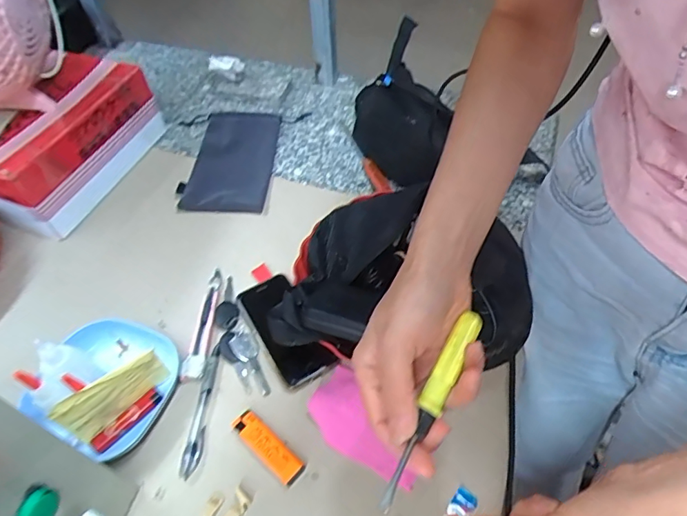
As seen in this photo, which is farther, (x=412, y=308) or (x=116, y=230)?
(x=116, y=230)

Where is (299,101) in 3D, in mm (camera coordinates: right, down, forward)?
(-75, -266, 828)

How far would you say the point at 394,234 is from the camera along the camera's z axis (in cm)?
54.4

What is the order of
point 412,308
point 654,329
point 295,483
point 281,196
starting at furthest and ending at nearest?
point 281,196, point 295,483, point 654,329, point 412,308

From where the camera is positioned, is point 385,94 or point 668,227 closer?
point 668,227

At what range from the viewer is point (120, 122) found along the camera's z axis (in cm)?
70.6

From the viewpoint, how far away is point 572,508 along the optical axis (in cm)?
26.8

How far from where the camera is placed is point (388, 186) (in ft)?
2.200

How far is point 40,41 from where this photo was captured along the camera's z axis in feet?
2.023

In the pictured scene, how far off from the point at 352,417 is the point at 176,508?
0.180 m

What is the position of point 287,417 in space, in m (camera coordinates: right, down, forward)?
(-0.056, 0.161, 0.492)

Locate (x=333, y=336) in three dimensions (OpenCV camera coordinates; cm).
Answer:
(-1.0, 7.8, 48.5)

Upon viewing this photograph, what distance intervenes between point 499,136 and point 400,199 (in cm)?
19.7

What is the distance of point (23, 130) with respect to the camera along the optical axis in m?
0.653

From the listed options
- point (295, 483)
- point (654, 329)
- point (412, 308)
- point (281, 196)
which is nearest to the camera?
point (412, 308)

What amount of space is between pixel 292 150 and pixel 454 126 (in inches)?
16.56

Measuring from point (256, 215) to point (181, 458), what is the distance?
0.333 meters

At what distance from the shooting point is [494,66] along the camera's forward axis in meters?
0.360

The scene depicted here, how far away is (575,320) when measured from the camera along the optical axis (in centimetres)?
47.3

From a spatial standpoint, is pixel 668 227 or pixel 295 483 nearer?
pixel 668 227

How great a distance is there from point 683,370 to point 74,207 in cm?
71.5

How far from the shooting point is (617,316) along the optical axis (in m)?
0.410

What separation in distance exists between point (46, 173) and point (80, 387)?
35.4 centimetres
